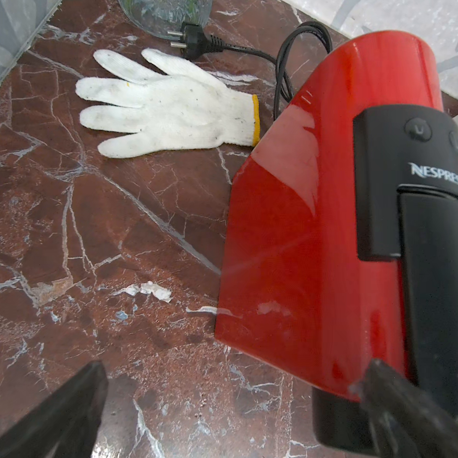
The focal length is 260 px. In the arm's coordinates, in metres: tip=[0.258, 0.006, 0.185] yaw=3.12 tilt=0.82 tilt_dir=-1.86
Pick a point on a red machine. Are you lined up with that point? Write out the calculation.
Red machine: at (352, 271)
Where the gripper would land if it went straight down: (186, 337)
Offset right in the image ≈ 0.052 m
Offset up in the image ≈ 0.037 m
Image right, in the arm's axes = (cos(yaw), sin(yaw)) = (cos(3.12), sin(3.12)) = (-1.000, 0.022)
Image up, in the arm's axes = (-sin(yaw), cos(yaw)) = (-0.022, -1.000)
Move = offset right × image right + offset up × image up = 0.052 × (-1.000, 0.022) + 0.037 × (-0.022, -1.000) = (-0.053, -0.036) m
New position = tip + move = (0.258, 0.006) + (-0.053, -0.036) = (0.205, -0.030) m
Length of the move = √((-0.053)² + (-0.036)²) = 0.064 m
Lined up (within 0.02 m)? 0.064 ≥ 0.02, so no
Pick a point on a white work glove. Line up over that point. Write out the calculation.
White work glove: at (179, 110)
Where the gripper would land if it went straight down: (186, 337)
Offset right in the image ≈ -0.023 m
Offset up in the image ≈ 0.239 m
Image right, in the arm's axes = (cos(yaw), sin(yaw)) = (cos(3.12), sin(3.12)) = (-1.000, 0.022)
Image up, in the arm's axes = (-sin(yaw), cos(yaw)) = (-0.022, -1.000)
Move = offset right × image right + offset up × image up = -0.023 × (-1.000, 0.022) + 0.239 × (-0.022, -1.000) = (0.018, -0.240) m
New position = tip + move = (0.258, 0.006) + (0.018, -0.240) = (0.276, -0.234) m
Length of the move = √(0.018² + (-0.240)²) = 0.241 m
Already lined up (within 0.02 m)? 0.241 ≥ 0.02, so no
